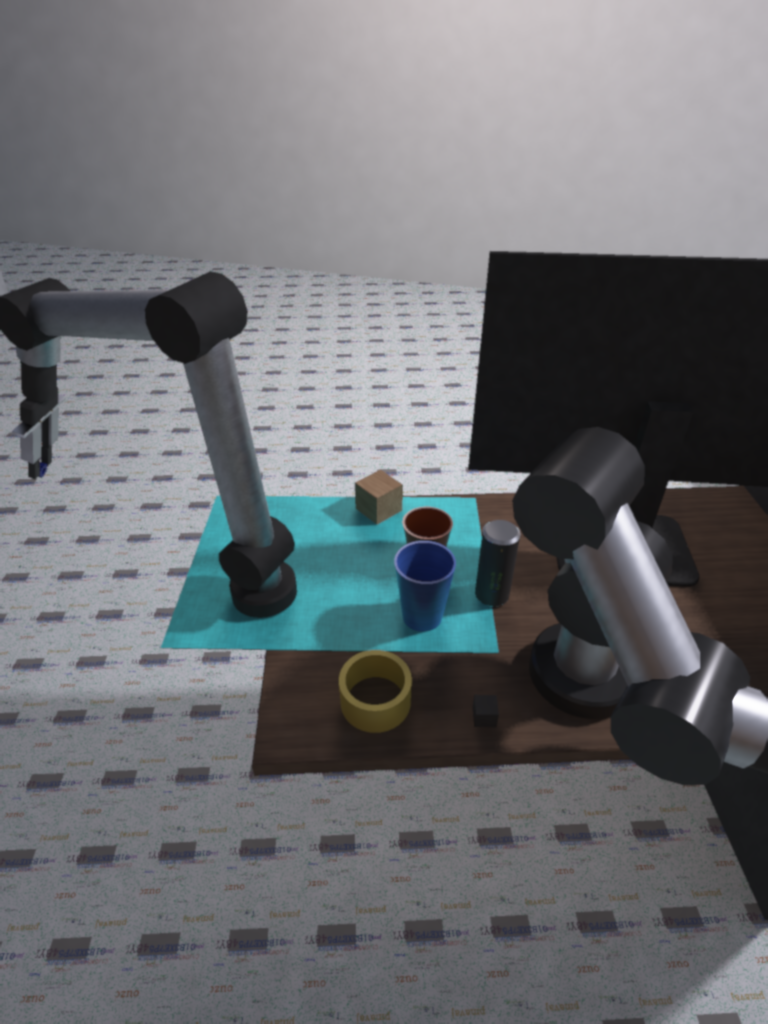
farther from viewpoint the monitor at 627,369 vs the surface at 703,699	the monitor at 627,369
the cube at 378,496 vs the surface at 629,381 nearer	the surface at 629,381
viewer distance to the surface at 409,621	91.1 cm
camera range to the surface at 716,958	111.9 cm
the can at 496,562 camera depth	89.2 cm
